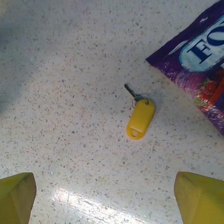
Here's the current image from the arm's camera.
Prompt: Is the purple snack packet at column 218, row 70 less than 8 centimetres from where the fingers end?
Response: No.

